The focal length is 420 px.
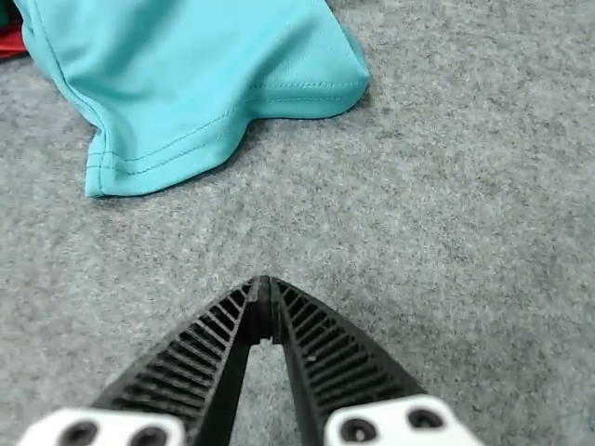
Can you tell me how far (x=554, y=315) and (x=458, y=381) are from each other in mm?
45

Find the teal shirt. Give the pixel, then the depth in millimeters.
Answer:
[205, 74], 194 millimeters

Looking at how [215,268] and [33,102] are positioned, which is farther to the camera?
[33,102]

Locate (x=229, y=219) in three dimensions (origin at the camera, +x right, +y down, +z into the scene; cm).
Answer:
(-2.5, 0.1, 18.4)

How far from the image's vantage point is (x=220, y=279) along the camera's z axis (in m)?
0.175

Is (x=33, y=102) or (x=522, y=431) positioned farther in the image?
(x=33, y=102)

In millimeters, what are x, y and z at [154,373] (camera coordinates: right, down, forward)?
(-28, 33, 89)

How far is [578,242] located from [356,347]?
12.3cm

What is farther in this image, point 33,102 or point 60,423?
point 33,102

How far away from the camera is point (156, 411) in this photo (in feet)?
0.262

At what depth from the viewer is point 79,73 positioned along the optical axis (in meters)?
0.192

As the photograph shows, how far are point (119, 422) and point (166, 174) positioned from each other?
0.131m

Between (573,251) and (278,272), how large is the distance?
0.117m

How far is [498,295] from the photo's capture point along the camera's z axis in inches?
6.42

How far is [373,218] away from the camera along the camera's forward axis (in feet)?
0.586

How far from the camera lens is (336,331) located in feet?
0.337

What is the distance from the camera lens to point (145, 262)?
18.1 cm

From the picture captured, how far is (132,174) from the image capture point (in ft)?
0.625
